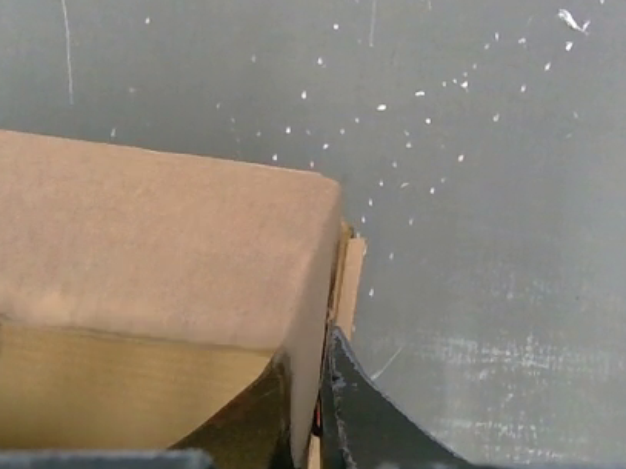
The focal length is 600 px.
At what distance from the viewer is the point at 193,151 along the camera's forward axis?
240mm

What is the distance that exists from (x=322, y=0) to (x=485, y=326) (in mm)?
143

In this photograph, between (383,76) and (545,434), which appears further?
(383,76)

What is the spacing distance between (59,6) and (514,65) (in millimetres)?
185

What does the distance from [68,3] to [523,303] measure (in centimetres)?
21.8

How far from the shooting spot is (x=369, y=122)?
9.29 inches

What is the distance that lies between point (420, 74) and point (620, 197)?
9.0 centimetres

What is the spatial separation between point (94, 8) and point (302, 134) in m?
0.101

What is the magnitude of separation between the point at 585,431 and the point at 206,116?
0.615 ft

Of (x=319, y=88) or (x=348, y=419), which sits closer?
(x=348, y=419)

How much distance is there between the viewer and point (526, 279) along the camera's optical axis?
0.735ft

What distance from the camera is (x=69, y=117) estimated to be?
24.6cm

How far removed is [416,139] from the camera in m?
0.234

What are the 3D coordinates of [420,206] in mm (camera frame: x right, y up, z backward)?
(41, 10, -230)

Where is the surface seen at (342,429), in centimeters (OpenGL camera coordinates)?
(0.4, -2.8, -8.4)

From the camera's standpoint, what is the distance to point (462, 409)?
8.67 inches

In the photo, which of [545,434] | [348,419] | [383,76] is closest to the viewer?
[348,419]

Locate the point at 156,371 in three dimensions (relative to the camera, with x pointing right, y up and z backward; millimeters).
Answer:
(-59, -52, -228)

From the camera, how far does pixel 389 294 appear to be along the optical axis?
22.7cm

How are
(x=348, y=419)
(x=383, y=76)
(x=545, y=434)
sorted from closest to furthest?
1. (x=348, y=419)
2. (x=545, y=434)
3. (x=383, y=76)

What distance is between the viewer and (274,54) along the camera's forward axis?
0.795ft

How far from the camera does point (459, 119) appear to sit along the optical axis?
233 millimetres
